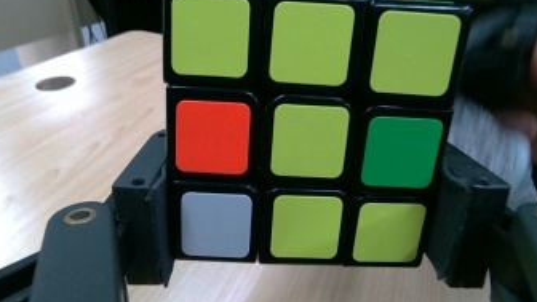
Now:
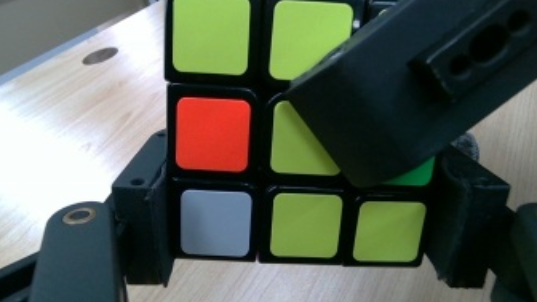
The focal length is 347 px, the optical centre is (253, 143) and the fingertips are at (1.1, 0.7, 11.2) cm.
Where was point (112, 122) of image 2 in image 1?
[79, 150]
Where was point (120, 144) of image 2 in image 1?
[90, 173]
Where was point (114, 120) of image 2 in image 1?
[81, 149]
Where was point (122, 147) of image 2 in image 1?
[91, 178]
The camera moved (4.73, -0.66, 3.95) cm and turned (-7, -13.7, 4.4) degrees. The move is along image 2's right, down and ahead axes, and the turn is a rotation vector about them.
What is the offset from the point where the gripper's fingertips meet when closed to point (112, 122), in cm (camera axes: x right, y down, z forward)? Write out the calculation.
Match in image 1: (79, 150)
Lens distortion: small
With the camera's turn undone = (79, 150) rotated by (7, 13.7, -4.4) degrees = (172, 118)
Disparity in x = 172 - 112 = 60 px
Pixels from centre = 172 - 253 = -81 px
Depth = (focal length · move right - pixels from centre · move ahead) / disparity = (347 · 4.73 - (-81) · 3.95) / 60 = (1641.31 - (-319.95)) / 60 = 1961.26 / 60 = 32.7 cm
Right of the camera = (x - centre x) · depth / focal length = (112 - 253) · 32.7 / 347 = -13.3 cm
Down from the camera = (y - centre y) · depth / focal length = (122 - 143) · 32.7 / 347 = -2.0 cm
Offset = (right, down, depth) - fingertips = (-13.3, -2.0, 32.7) - (1.1, 0.7, 11.2) = (-14.4, -2.7, 21.5) cm
Is that point where the fingertips would close? no
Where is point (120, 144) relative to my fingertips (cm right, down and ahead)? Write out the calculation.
Match in image 1: (90, 173)
Lens distortion: small
With the camera's turn undone = (90, 173) rotated by (7, 13.7, -4.4) degrees = (184, 138)
Disparity in x = 184 - 120 = 64 px
Pixels from centre = 184 - 253 = -69 px
Depth = (focal length · move right - pixels from centre · move ahead) / disparity = (347 · 4.73 - (-69) · 3.95) / 64 = (1641.31 - (-272.55)) / 64 = 1913.86 / 64 = 29.9 cm
Right of the camera = (x - centre x) · depth / focal length = (120 - 253) · 29.9 / 347 = -11.5 cm
Down from the camera = (y - centre y) · depth / focal length = (144 - 143) · 29.9 / 347 = 0.1 cm
Offset = (right, down, depth) - fingertips = (-11.5, 0.1, 29.9) - (1.1, 0.7, 11.2) = (-12.6, -0.6, 18.7) cm
Is that point where the fingertips would close? no
